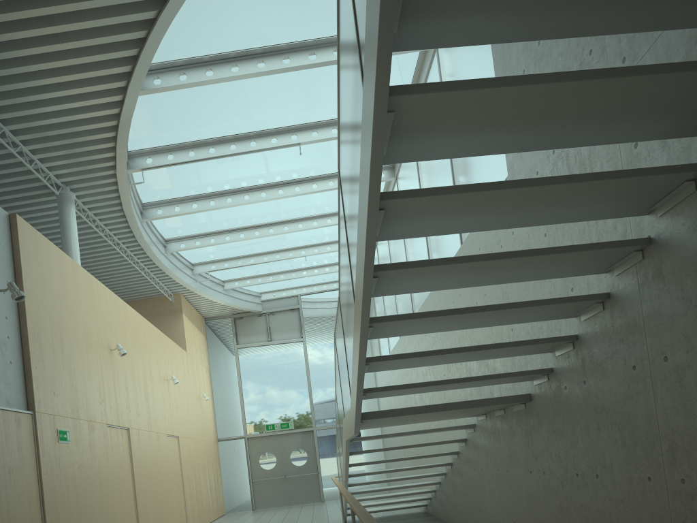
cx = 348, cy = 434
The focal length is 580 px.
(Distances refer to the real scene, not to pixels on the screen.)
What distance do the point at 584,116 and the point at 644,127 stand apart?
0.35 metres

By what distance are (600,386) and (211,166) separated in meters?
7.50

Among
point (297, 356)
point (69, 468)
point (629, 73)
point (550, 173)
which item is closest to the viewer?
point (629, 73)

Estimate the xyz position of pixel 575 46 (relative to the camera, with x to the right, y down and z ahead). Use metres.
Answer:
(1.42, -2.43, 3.63)

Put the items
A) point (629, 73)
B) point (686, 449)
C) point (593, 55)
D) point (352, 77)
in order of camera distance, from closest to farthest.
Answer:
point (629, 73) → point (352, 77) → point (686, 449) → point (593, 55)

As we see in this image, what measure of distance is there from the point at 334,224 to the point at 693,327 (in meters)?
9.95

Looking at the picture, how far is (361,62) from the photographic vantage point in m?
2.29

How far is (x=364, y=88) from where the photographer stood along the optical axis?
2182mm

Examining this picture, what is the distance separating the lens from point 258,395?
16702 mm

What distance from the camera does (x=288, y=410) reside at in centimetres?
1673

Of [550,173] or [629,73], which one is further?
[550,173]

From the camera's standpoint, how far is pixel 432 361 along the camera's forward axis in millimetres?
4238

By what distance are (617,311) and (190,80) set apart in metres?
5.70

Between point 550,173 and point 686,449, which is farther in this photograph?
point 550,173

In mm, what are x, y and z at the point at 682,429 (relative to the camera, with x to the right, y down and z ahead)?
(1737, -28, 3009)

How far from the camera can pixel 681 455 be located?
3.04 meters

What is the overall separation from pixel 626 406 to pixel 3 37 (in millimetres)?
5987

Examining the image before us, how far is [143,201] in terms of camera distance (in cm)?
976

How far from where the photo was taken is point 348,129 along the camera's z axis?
3.02m

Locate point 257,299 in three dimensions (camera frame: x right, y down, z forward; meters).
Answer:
(-2.62, -3.88, 16.65)

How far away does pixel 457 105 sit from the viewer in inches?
84.7

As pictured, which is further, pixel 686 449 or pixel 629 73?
pixel 686 449

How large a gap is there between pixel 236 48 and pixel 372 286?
16.4ft
